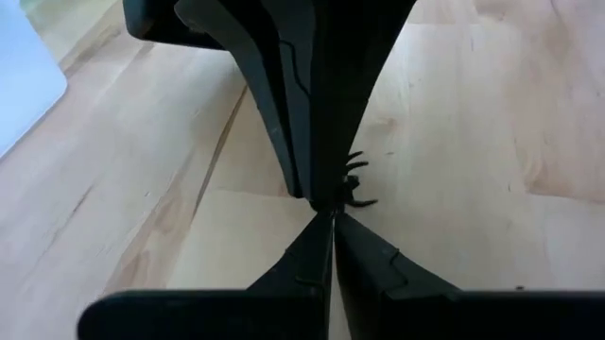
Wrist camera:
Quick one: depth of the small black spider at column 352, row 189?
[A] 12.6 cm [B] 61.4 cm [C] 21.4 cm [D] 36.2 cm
A
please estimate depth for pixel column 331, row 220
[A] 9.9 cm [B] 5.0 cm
A
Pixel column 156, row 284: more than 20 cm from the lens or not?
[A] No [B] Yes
A
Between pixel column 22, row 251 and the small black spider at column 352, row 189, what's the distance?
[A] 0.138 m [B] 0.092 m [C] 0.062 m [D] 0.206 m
A
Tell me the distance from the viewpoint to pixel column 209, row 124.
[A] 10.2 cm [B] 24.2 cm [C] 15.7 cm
C
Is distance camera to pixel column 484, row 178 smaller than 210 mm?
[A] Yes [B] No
A
